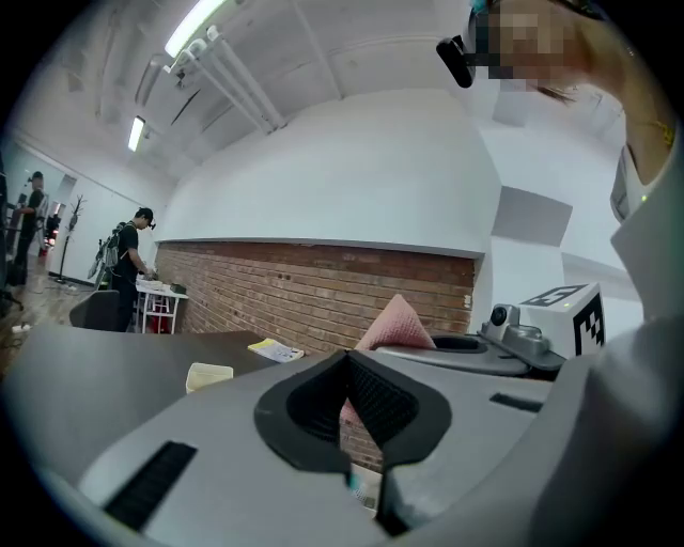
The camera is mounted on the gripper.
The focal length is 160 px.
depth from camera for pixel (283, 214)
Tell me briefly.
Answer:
Approximately 101 cm.
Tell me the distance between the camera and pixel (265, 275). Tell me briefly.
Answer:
Roughly 112 cm.
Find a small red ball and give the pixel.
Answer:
There isn't a small red ball in this view.
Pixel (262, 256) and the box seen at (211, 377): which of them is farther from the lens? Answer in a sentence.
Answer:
It's pixel (262, 256).
